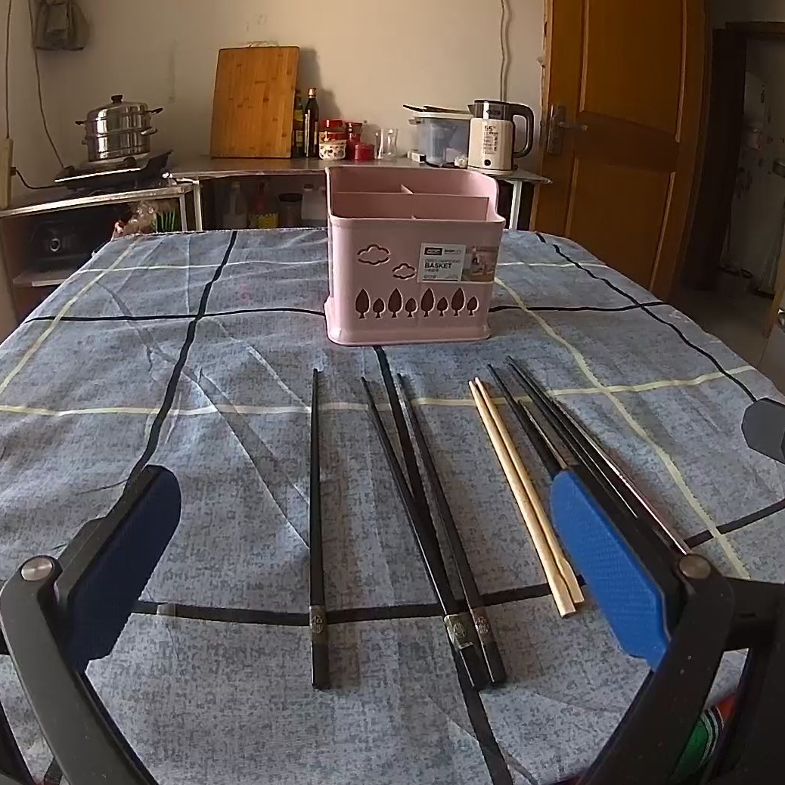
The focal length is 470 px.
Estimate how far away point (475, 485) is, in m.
0.254
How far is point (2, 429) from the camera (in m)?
0.258
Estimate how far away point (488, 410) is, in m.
0.315
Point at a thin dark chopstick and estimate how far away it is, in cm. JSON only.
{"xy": [467, 580], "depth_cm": 19.4}
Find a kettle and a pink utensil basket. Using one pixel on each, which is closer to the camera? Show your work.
Kettle: pixel (492, 129), depth: about 130.7 cm
Pink utensil basket: pixel (412, 239), depth: about 36.8 cm
Comparison: 36.8 < 130.7
Closer to the camera: pink utensil basket
